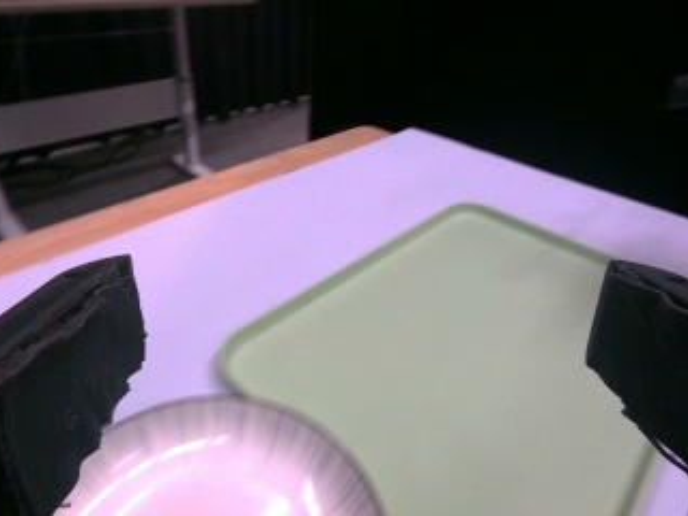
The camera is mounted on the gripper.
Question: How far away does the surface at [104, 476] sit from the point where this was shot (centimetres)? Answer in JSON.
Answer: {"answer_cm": 24.7}

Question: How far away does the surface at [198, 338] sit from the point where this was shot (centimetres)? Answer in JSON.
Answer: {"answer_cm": 36.5}

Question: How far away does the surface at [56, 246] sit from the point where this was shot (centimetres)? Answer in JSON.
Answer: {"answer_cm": 47.0}

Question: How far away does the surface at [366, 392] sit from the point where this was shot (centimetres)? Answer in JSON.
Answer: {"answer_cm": 33.4}

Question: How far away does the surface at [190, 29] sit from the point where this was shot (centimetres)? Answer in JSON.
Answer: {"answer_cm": 225.4}

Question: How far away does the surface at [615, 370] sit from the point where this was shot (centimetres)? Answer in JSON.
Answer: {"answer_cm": 8.5}

